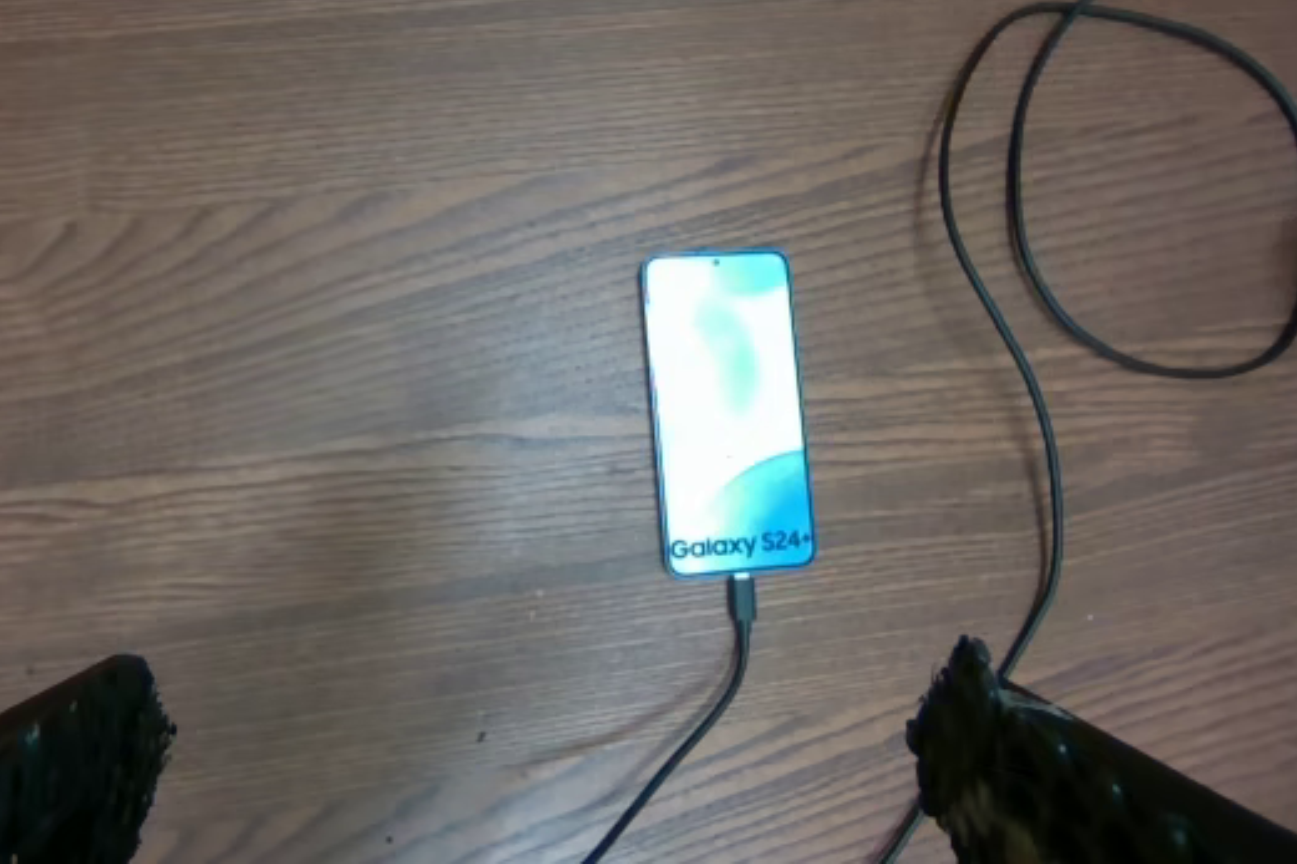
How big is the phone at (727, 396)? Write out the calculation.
Physical span ≈ 15.5 cm
Opposite edges: (715, 256), (742, 571)
Apparent span = sqrt((742 - 715)^2 + (571 - 256)^2) = 316 px
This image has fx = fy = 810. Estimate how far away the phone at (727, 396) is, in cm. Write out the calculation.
Depth = focal length * physical span / apparent span = 810 * 15.5 / 316 = 39.7 cm
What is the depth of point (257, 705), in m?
0.370
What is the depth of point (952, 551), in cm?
41.4
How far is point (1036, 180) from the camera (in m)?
0.436
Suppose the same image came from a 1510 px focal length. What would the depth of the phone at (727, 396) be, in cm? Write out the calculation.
Depth = focal length * physical span / apparent span = 1510 * 15.5 / 316 = 74.1 cm
